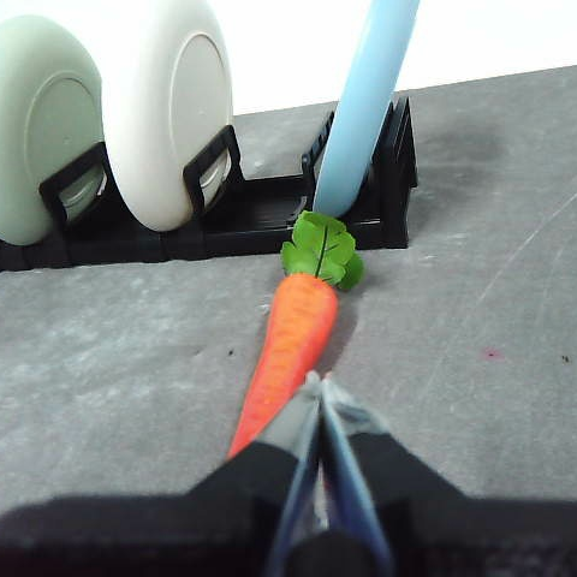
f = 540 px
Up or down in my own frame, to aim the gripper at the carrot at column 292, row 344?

down

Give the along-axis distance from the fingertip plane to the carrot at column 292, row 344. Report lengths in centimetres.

14.8

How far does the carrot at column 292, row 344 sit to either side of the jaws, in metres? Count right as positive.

-0.016

